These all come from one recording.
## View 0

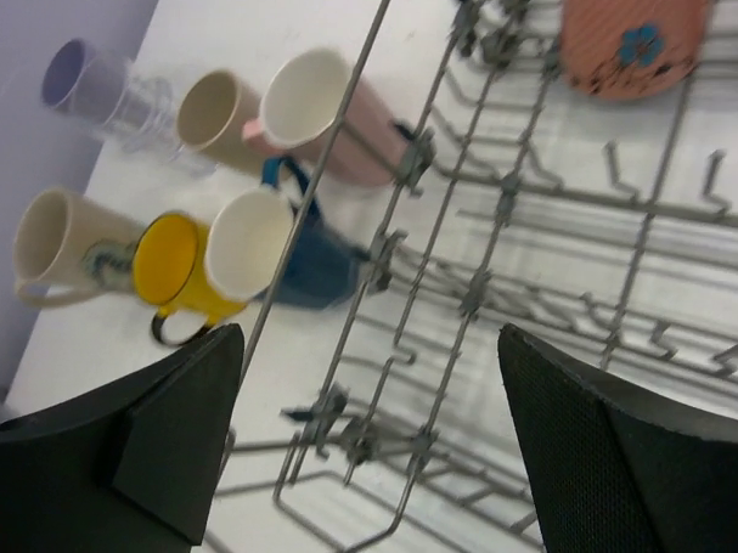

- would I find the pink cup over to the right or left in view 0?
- right
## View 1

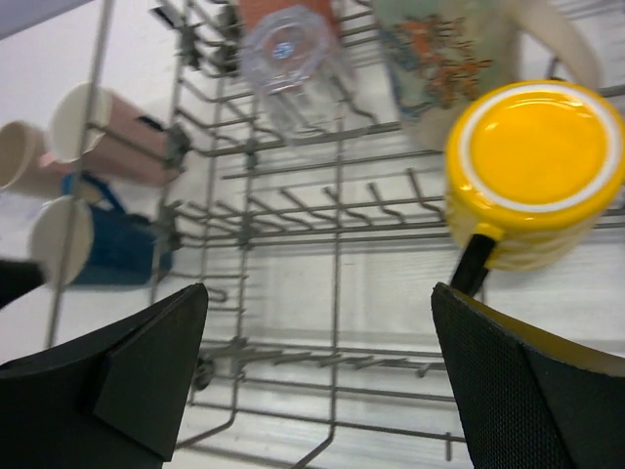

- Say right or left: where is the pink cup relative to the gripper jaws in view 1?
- left
